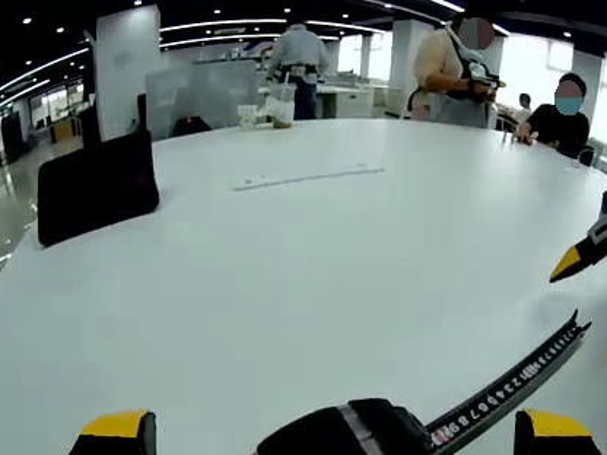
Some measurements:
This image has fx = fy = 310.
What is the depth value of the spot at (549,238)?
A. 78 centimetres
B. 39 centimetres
B

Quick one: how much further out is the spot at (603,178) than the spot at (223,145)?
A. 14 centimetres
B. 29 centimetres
A

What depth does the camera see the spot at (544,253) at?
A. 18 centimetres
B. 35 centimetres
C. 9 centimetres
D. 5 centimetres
B

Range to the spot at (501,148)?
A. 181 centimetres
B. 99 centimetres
B

